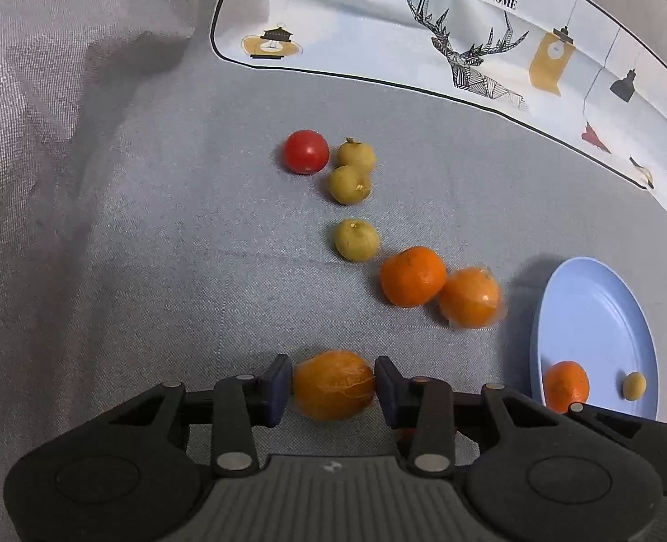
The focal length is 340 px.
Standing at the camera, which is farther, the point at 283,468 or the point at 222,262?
the point at 222,262

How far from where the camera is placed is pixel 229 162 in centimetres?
22.1

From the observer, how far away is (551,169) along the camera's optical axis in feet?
1.017

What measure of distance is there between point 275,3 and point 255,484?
0.451 m

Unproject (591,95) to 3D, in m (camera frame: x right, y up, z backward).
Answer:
(0.435, 0.303, -0.381)

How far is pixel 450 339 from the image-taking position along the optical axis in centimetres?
20.2

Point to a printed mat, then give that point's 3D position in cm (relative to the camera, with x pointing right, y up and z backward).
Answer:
(503, 48), at (24.1, 32.0, -35.4)

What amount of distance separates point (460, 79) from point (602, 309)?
0.998 ft

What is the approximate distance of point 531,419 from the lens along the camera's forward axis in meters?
0.071

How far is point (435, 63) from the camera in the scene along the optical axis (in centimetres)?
34.1

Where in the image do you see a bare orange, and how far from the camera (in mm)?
(412, 276), 181 mm

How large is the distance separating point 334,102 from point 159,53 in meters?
0.158

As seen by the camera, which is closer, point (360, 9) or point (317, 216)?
point (317, 216)

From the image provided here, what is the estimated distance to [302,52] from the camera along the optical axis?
0.303 metres

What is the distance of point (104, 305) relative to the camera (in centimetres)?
15.6

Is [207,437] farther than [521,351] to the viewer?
No

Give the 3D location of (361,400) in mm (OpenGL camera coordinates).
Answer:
(11, -52, -129)

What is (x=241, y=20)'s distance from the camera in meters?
0.257

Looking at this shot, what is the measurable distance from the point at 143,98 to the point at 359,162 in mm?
163
